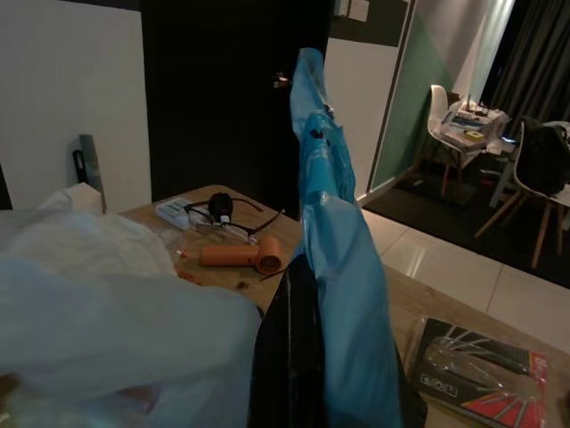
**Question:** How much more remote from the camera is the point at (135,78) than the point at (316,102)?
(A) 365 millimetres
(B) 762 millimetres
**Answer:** B

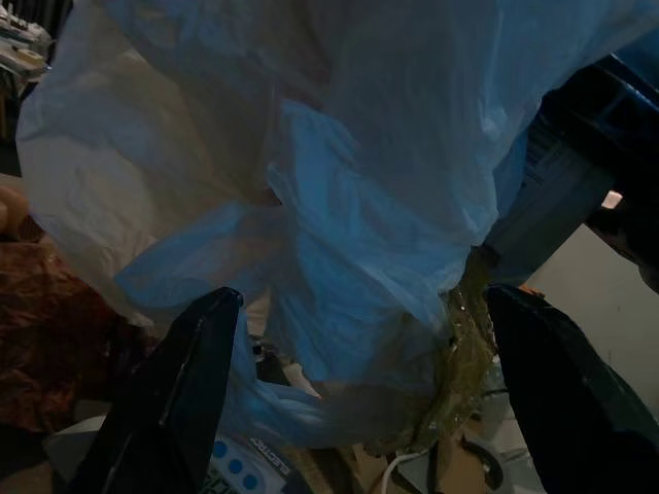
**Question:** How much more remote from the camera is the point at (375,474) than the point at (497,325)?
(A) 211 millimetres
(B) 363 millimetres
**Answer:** A

